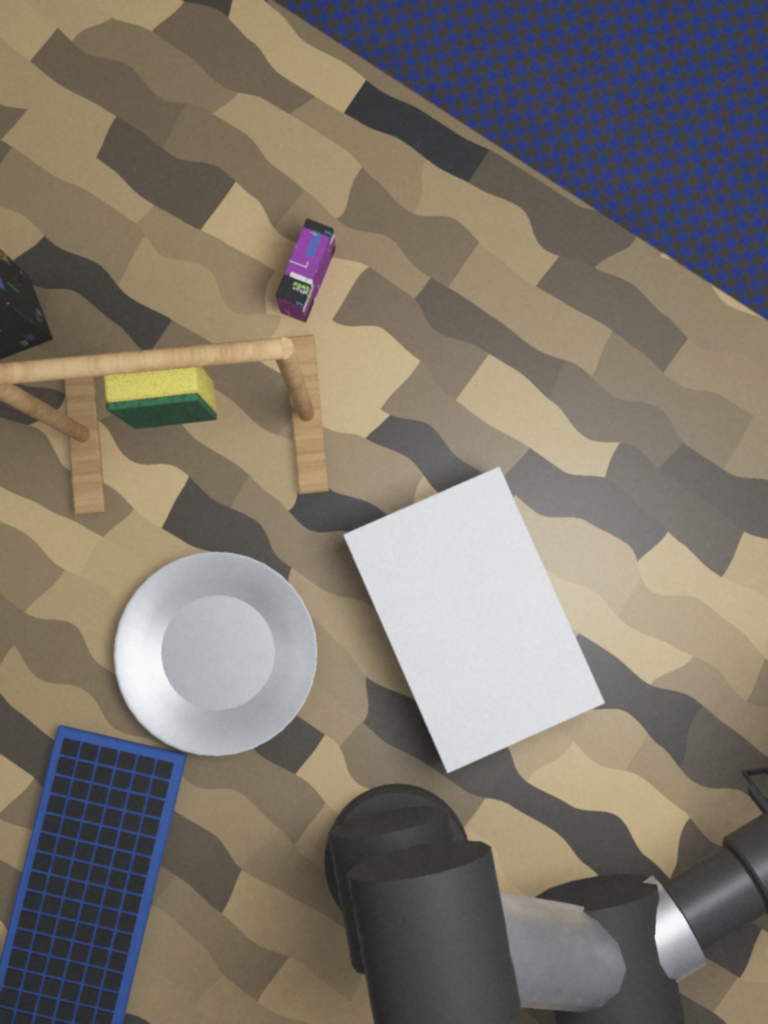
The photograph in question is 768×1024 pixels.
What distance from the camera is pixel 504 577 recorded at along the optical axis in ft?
3.814

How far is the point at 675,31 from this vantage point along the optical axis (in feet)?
6.615

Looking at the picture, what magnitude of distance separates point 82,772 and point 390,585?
0.360 m

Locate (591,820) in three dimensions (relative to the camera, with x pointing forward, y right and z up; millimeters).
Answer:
(1234, 207, -308)

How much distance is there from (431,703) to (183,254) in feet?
1.710

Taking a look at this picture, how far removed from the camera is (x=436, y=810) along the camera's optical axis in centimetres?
110.8

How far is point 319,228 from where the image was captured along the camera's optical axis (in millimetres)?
1196

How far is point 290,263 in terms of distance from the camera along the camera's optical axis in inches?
46.98

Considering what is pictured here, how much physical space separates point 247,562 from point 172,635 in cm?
10.6

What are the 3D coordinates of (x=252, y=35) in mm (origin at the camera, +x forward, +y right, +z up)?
(1284, -137, 495)

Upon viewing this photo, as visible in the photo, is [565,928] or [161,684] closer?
[565,928]

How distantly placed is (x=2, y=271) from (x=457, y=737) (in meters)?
0.601

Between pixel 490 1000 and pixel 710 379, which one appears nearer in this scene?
pixel 490 1000

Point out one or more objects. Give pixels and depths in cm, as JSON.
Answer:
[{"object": "sponge", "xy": [161, 397], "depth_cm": 92.1}, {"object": "box", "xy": [473, 619], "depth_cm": 116.0}]

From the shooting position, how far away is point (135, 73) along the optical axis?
128.0cm

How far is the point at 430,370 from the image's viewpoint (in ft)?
4.142

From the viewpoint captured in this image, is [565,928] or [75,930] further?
[75,930]

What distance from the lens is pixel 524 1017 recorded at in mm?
1220
